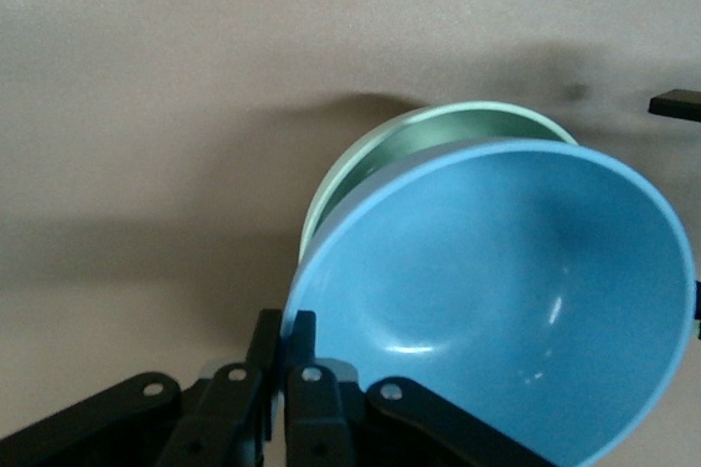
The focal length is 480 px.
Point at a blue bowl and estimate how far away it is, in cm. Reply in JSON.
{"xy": [513, 275], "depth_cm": 18.9}
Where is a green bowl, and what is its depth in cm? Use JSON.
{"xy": [418, 131], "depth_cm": 18.9}
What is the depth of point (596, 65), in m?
0.24
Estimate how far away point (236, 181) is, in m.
0.22
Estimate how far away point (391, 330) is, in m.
0.20
